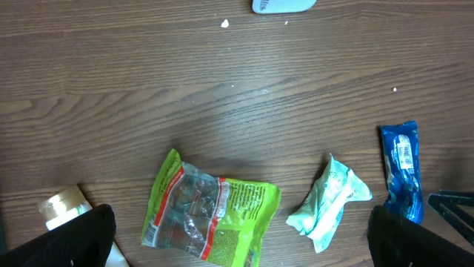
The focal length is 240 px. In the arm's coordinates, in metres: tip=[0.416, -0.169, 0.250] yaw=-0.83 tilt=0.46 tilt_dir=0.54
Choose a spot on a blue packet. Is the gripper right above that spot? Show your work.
Blue packet: at (404, 203)
Going straight down, the gripper lands at: (219, 156)
Error right in the picture ≈ 0.263 m
Error up in the picture ≈ -0.064 m
Picture right, in the arm's axes = (cos(yaw), sin(yaw)) = (cos(-0.83), sin(-0.83)) = (0.675, -0.738)
Picture up, in the arm's axes = (-sin(yaw), cos(yaw)) = (0.738, 0.675)
Move = error right × picture right + error up × picture up = 0.263 × (0.675, -0.738) + (-0.064) × (0.738, 0.675) = (0.130, -0.237) m
Goal = tip + move = (0.416, -0.169) + (0.130, -0.237) = (0.546, -0.406) m
Length of the move = √(0.130² + (-0.237)²) = 0.270 m
Lined up (within 0.02 m)? 0.270 ≥ 0.02, so no
